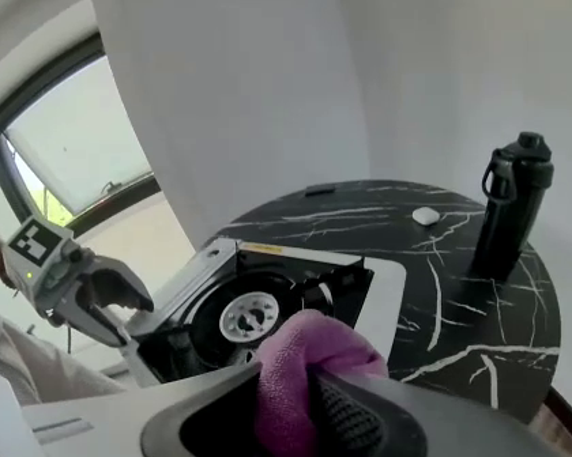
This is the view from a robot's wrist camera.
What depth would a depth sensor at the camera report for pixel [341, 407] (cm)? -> 5.9
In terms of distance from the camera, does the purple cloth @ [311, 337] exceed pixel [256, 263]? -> No
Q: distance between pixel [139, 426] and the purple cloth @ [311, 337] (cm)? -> 8.3
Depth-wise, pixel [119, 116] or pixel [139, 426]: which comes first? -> pixel [139, 426]
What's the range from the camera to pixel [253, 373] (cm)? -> 7.8
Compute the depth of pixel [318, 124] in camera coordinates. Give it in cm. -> 96.2
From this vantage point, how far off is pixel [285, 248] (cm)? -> 30.2
